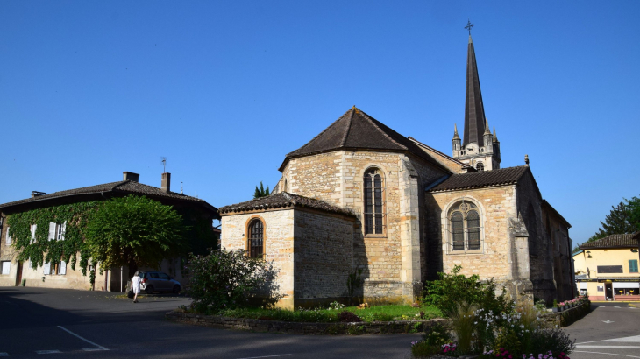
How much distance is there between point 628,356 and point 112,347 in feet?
35.7

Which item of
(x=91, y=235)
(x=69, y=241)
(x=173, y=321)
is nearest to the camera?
(x=173, y=321)

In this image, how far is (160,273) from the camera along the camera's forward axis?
2747 cm

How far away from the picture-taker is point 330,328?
13.1 meters

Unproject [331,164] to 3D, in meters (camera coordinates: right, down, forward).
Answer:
(0.54, -0.70, 21.34)

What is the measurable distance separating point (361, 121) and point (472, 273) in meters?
9.14

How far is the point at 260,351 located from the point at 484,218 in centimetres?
1461

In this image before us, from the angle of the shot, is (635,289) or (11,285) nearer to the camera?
(11,285)

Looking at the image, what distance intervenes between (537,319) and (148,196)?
27523mm

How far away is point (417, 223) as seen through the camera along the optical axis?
20734 mm

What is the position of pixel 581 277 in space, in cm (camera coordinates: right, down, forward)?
(2818, 1052, 5062)

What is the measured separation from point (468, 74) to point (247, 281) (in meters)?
42.7

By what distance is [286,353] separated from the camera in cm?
991

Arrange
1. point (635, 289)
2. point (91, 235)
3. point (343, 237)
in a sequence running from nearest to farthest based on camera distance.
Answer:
point (343, 237)
point (91, 235)
point (635, 289)

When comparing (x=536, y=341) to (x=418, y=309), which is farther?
(x=418, y=309)

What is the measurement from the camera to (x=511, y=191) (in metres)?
21.1

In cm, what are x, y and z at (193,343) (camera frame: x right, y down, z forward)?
(-300, 389, 1113)

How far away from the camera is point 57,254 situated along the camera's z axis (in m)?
31.3

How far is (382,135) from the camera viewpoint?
2267cm

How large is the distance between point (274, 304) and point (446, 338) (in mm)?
8980

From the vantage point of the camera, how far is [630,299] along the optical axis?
149ft

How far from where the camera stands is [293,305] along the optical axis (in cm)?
1666

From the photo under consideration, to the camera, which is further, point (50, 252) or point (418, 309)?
point (50, 252)
